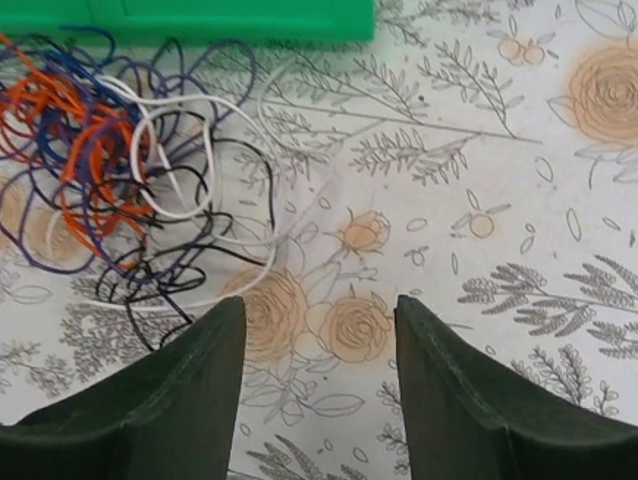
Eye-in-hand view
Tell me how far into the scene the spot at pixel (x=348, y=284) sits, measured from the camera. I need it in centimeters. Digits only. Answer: 23.6
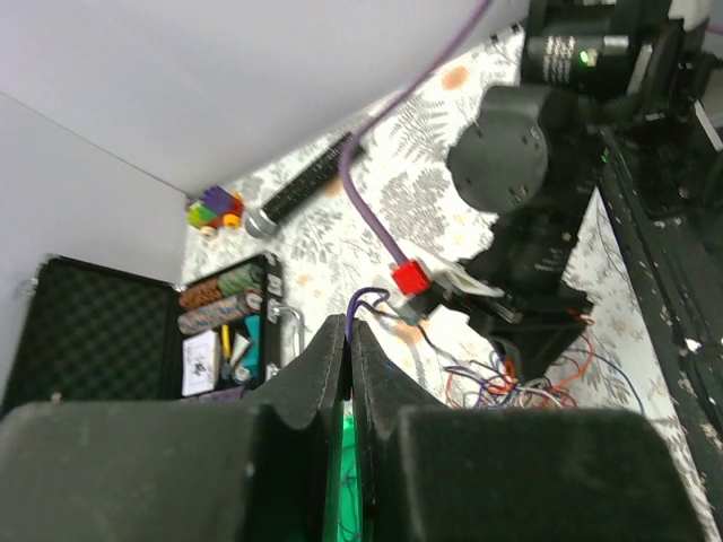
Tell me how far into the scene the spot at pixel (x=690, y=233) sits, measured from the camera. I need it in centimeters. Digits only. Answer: 41.0
